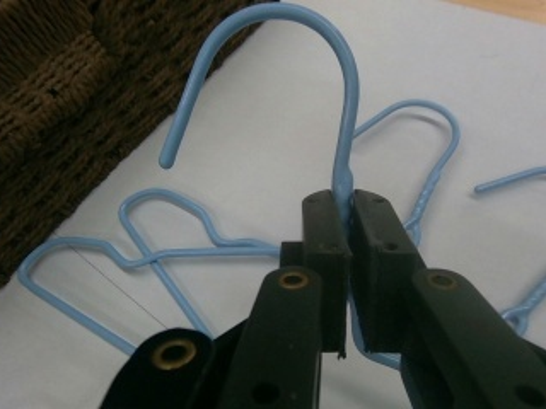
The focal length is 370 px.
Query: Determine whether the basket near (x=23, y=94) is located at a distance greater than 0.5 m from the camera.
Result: no
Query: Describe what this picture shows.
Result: A black gripper is at a light blue hanger, with more blue hangers lying on a white surface near a brown woven basket.
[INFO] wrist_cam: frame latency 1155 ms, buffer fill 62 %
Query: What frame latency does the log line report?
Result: The log line reports a frame latency of 1155 ms.
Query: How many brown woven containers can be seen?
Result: One
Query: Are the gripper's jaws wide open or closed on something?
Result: Closed on something
